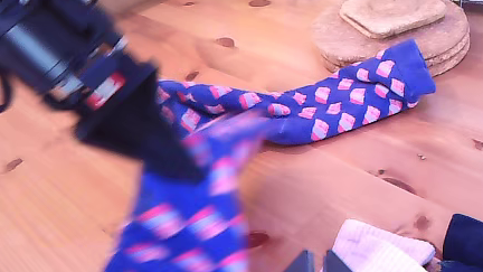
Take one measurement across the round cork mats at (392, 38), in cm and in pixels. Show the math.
Real size: about 17.3 cm
Edges: (315, 43), (468, 34)
Apparent size = sqrt((468 - 315)^2 + (43 - 34)^2) = 153 px
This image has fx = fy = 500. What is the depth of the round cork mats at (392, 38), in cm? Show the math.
Depth = focal length * real size / apparent size = 500 * 17.3 / 153 = 56.5 cm
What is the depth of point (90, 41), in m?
0.273
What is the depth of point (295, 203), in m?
0.427
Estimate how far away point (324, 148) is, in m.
0.482
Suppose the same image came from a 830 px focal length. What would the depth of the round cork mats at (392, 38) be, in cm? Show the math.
Depth = focal length * real size / apparent size = 830 * 17.3 / 153 = 93.8 cm
